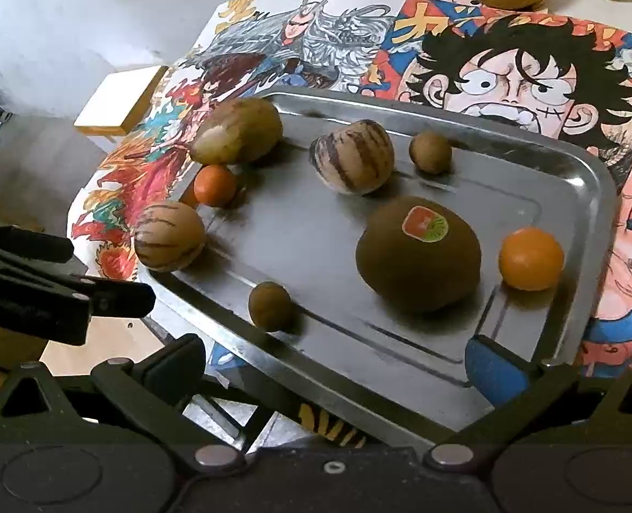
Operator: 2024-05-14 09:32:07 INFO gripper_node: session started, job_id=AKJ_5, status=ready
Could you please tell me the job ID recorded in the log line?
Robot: AKJ_5
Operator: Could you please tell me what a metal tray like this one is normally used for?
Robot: Holding or serving food
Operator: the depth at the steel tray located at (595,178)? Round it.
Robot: Approx. 8 inches
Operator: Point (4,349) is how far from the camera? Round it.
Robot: Approx. 43 inches
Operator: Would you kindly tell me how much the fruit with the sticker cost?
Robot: Sorry, the photo can't show its price
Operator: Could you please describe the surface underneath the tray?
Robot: A surface covered in colourful cartoon artwork
